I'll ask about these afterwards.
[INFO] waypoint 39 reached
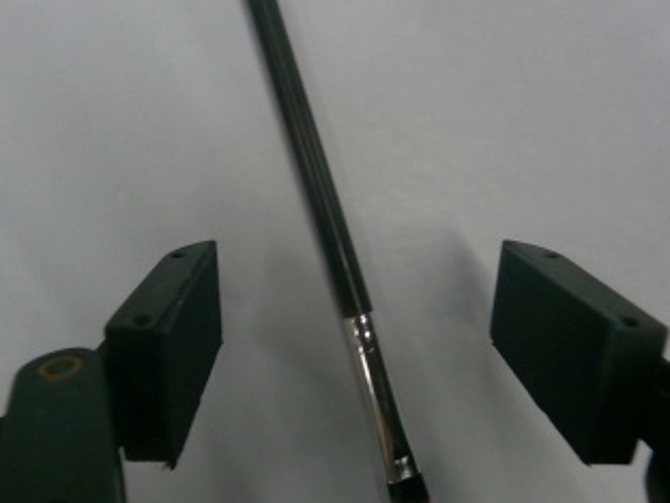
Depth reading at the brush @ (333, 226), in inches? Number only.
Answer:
4.6
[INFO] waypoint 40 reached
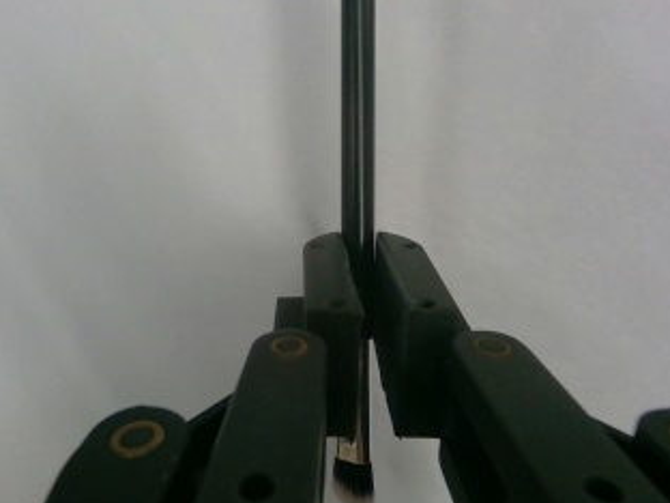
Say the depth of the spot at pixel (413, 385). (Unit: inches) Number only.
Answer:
3.0
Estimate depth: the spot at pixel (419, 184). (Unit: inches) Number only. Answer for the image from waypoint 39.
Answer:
4.6
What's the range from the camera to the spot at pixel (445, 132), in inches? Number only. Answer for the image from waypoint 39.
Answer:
4.6
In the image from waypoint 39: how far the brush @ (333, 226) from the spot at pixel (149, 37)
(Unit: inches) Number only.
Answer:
2.7
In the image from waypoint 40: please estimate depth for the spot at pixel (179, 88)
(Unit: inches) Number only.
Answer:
5.6
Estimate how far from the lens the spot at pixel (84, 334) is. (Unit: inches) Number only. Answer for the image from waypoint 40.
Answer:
5.5
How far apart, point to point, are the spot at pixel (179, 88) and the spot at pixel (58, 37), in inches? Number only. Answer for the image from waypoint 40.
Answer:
1.7
